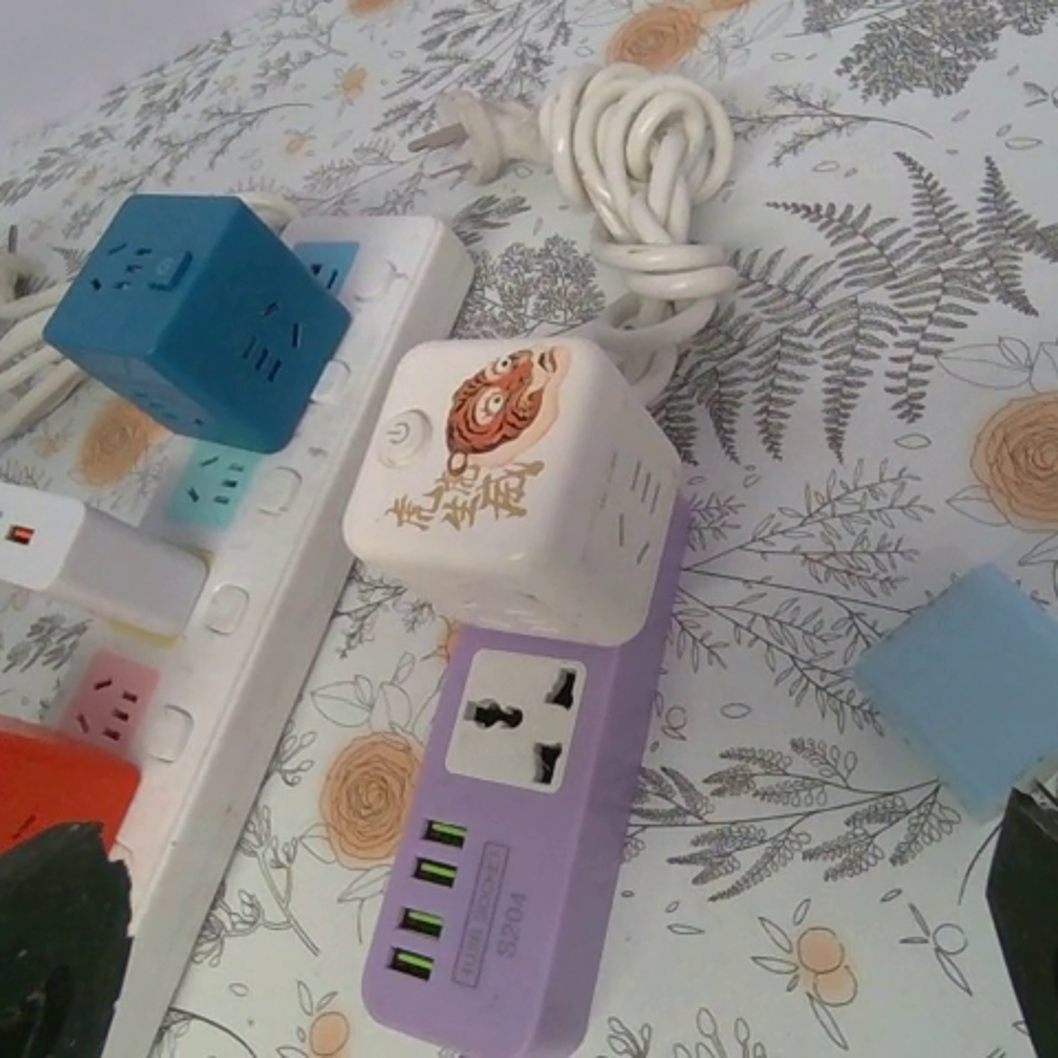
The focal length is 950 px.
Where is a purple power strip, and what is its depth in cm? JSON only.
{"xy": [481, 970], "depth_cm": 22.1}
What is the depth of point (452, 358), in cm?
22.1
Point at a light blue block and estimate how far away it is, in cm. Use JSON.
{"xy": [986, 684], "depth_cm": 20.7}
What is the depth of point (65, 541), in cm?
26.7
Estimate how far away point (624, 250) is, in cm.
28.6
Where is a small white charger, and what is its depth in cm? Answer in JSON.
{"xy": [45, 545], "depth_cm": 27.1}
